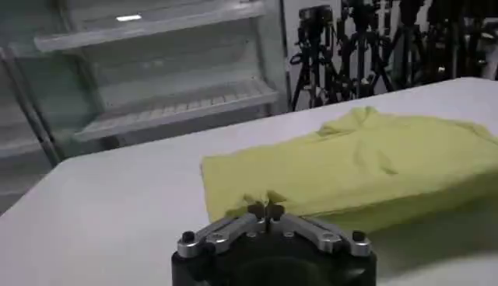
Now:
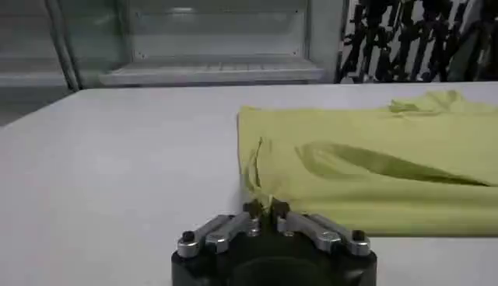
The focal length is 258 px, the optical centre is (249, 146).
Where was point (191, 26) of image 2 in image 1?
[153, 69]
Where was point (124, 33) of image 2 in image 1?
[91, 86]
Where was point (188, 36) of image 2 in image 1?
[152, 79]
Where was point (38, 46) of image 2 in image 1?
[6, 112]
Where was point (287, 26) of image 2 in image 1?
[241, 55]
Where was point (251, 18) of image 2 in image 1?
[207, 53]
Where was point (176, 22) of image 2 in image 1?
[138, 68]
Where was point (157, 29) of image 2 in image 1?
[121, 77]
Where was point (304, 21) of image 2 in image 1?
[255, 48]
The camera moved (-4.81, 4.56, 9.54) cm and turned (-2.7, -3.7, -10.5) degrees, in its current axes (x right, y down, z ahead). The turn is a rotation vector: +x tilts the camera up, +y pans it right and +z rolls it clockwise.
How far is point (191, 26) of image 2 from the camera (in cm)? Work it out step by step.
Match in image 1: (153, 69)
Lens distortion: small
Corrected for the turn = (153, 69) rotated by (2.7, 3.7, 10.5) degrees = (187, 43)
Disparity in y = 43 − 26 = 17 px
Pixels from centre = 43 − 146 = -103 px
Depth = (focal length × move down − pixels from centre × move ahead) / disparity = (258 × 4.56 − (-103) × 9.54) / 17 = (1176.48 − (-982.62)) / 17 = 2159.1 / 17 = 127.0 cm
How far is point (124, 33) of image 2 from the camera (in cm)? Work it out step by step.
Match in image 1: (91, 86)
Lens distortion: small
Corrected for the turn = (91, 86) rotated by (2.7, 3.7, 10.5) degrees = (125, 50)
Disparity in y = 50 − 33 = 17 px
Pixels from centre = 50 − 146 = -96 px
Depth = (focal length × move down − pixels from centre × move ahead) / disparity = (258 × 4.56 − (-96) × 9.54) / 17 = (1176.48 − (-915.84)) / 17 = 2092.32 / 17 = 123.1 cm
